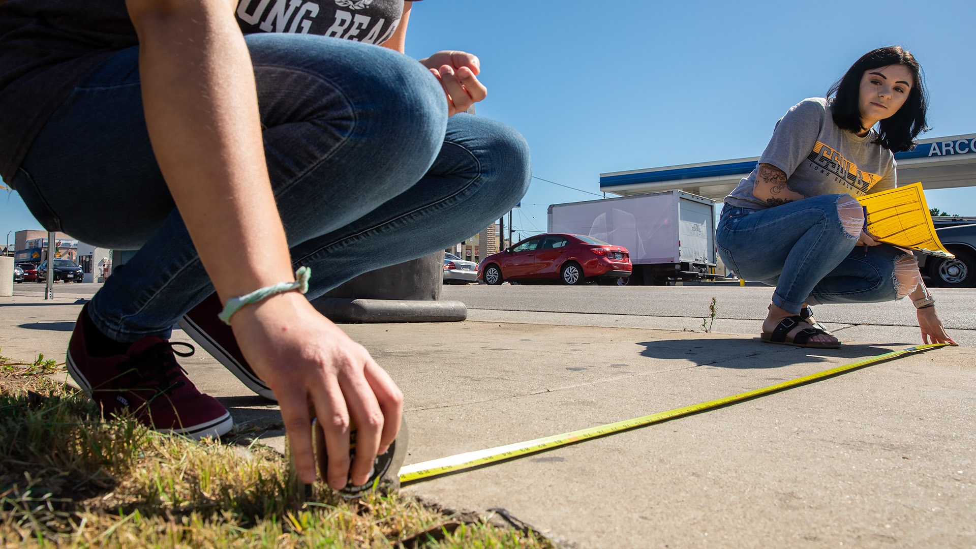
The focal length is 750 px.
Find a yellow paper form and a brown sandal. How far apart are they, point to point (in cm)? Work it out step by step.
Yellow paper form: pixel (903, 220), depth ≈ 200.8 cm
Brown sandal: pixel (799, 335), depth ≈ 201.5 cm
Gap in the image plane ≈ 41.5 cm
Depth gap = 201.5 - 200.8 = 0.7 cm
Distance = sqrt(gap in the image plane^2 + depth gap^2) = sqrt(41.5^2 + 0.7^2) = 41.5 cm
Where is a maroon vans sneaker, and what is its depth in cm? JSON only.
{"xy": [147, 387], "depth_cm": 101.6}
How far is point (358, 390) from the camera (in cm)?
66.5
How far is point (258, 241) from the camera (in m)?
0.697
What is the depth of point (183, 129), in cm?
71.1
